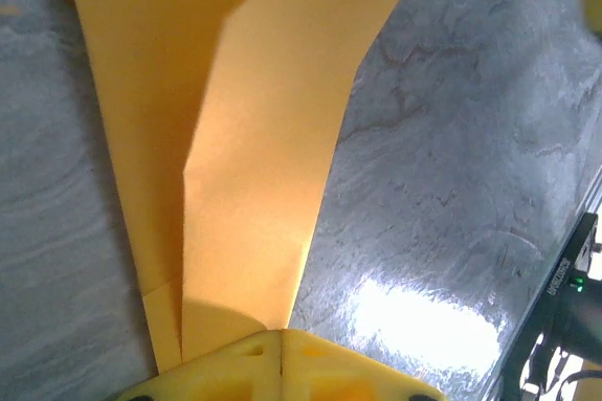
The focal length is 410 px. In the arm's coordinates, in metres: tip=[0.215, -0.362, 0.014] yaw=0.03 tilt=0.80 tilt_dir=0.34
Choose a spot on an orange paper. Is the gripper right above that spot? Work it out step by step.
Orange paper: pixel (237, 157)
Spot straight below the gripper: (269, 349)
Error right in the image ≈ -0.012 m
Error up in the image ≈ 0.046 m
Image right, in the arm's axes = (cos(yaw), sin(yaw)) = (cos(0.03), sin(0.03)) = (1.000, 0.030)
Image up, in the arm's axes = (-sin(yaw), cos(yaw)) = (-0.030, 1.000)
Move = error right × image right + error up × image up = -0.012 × (1.000, 0.030) + 0.046 × (-0.030, 1.000) = (-0.013, 0.046) m
Goal = tip + move = (0.215, -0.362) + (-0.013, 0.046) = (0.202, -0.316) m
Distance to move = √((-0.013)² + 0.046²) = 0.048 m
Lined up (within 0.02 m)? 0.048 ≥ 0.02, so no
